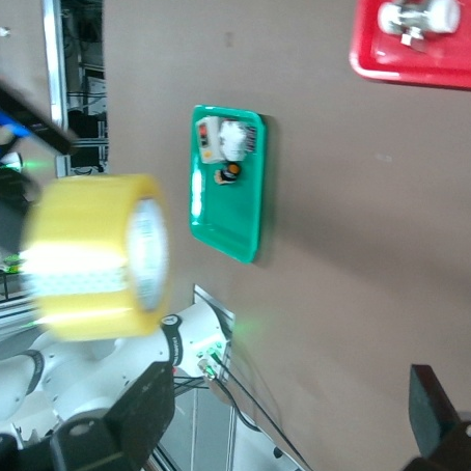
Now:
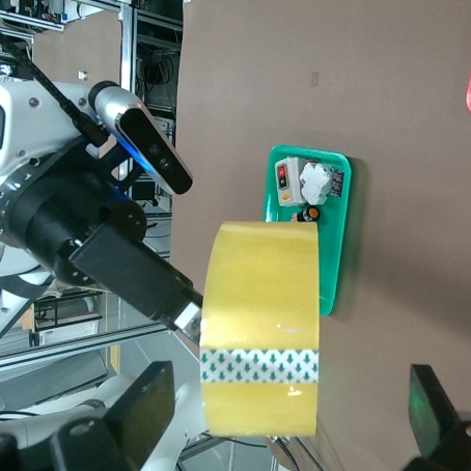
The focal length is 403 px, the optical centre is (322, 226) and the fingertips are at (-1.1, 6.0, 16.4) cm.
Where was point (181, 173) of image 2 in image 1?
[58, 136]
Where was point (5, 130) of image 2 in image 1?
out of view
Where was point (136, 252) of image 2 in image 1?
out of view
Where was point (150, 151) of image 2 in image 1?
[21, 117]
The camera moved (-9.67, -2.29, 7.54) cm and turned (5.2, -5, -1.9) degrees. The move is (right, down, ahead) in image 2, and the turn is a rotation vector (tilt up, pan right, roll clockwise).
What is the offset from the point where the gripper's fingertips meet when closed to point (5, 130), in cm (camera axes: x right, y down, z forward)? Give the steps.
Match in image 1: out of view, so can't triangulate
Depth by eye ≈ 24.7 cm
Right of the camera ≈ -19.7 cm
Down from the camera ≈ -6.0 cm
From the fingertips = (right, down, depth) − fingertips = (-19.7, -6.0, 24.7) − (-1.1, 6.0, 16.4) = (-18.6, -12.0, 8.3) cm
Between the fingers? no
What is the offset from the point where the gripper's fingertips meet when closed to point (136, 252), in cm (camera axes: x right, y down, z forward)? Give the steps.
Match in image 1: out of view, so can't triangulate
Depth by eye ≈ 24.9 cm
Right of the camera = (x − centre x) × depth ÷ focal length = (136 − 322) × 24.9 ÷ 403 = -11.5 cm
Down from the camera = (y − centre y) × depth ÷ focal length = (252 − 226) × 24.9 ÷ 403 = 1.6 cm
From the fingertips = (right, down, depth) − fingertips = (-11.5, 1.6, 24.9) − (-1.1, 6.0, 16.4) = (-10.4, -4.4, 8.5) cm
Between the fingers? no
